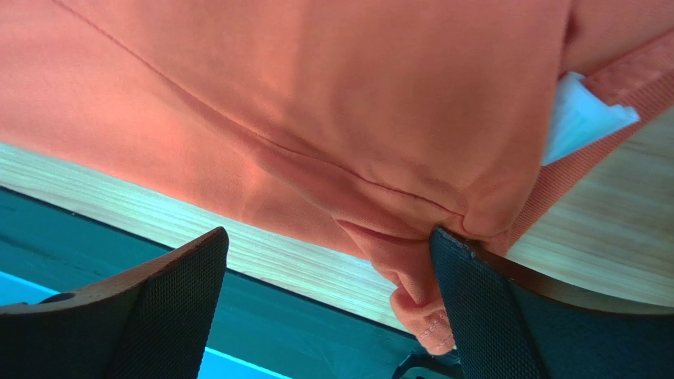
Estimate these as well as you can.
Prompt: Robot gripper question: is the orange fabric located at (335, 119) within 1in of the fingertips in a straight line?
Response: no

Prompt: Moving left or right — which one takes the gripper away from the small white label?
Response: left

